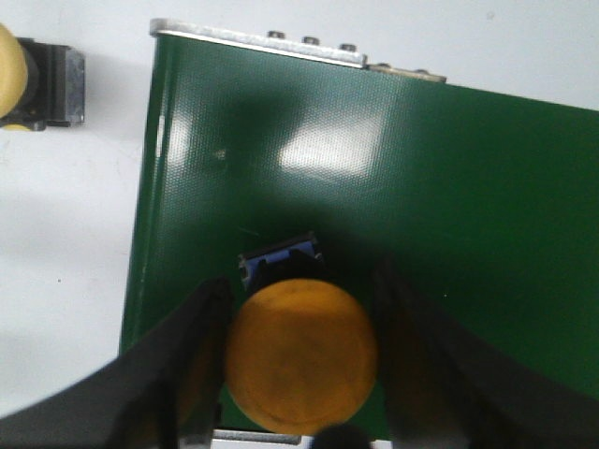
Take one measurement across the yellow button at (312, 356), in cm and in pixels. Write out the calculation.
Real size ≈ 3.7 cm
Opposite edges: (226, 356), (376, 356)
Apparent size = 376 - 226 = 150 px
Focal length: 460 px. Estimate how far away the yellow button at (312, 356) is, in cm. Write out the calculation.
Distance = focal length * real size / apparent size = 460 * 3.7 / 150 = 11.3 cm
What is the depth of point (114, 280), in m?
0.24
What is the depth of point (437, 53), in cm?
24.4
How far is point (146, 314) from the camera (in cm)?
17.9
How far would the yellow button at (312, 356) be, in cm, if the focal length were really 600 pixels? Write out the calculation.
Distance = focal length * real size / apparent size = 600 * 3.7 / 150 = 14.8 cm
